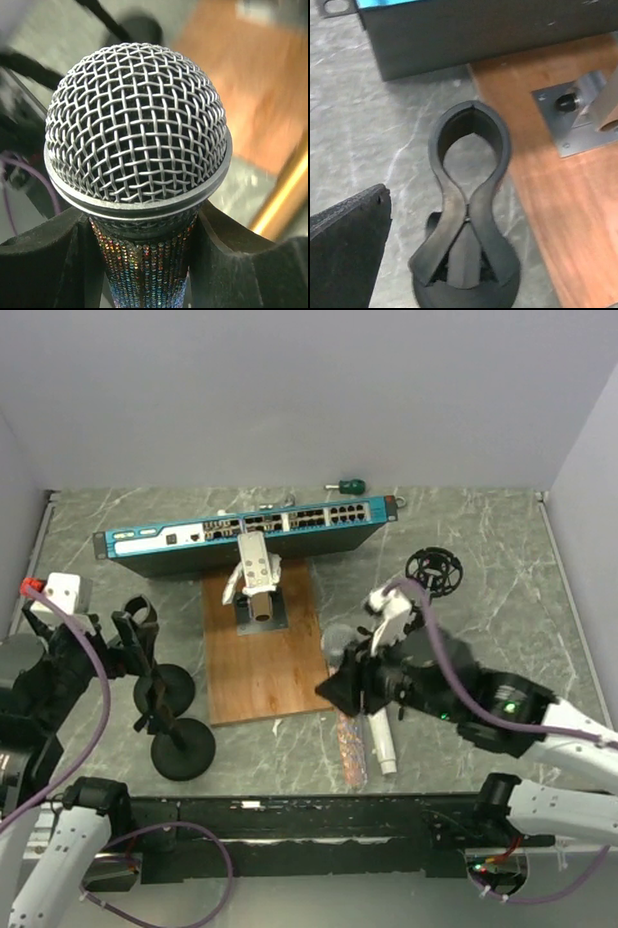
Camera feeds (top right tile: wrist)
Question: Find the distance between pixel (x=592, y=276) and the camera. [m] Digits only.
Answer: 0.396

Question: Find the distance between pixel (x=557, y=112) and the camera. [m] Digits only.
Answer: 0.480

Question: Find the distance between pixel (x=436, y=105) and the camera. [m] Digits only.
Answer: 0.504

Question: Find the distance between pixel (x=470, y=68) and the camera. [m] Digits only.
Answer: 0.518

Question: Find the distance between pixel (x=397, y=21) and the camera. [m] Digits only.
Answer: 0.255

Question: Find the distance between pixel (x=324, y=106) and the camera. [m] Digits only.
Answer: 0.501

